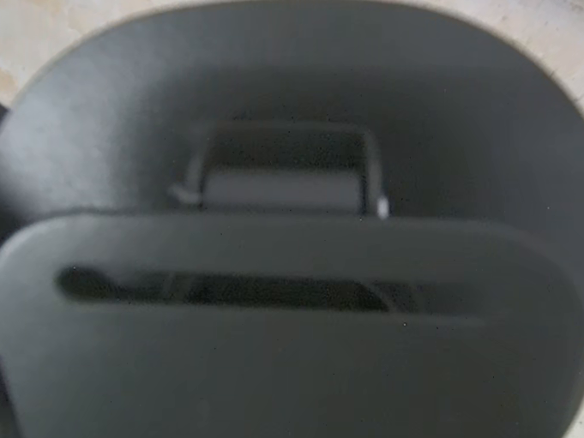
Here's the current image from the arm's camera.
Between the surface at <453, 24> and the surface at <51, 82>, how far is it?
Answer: roughly 4.4 centimeters
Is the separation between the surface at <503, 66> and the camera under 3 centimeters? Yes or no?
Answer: no
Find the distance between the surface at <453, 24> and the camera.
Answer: roughly 5.9 centimeters
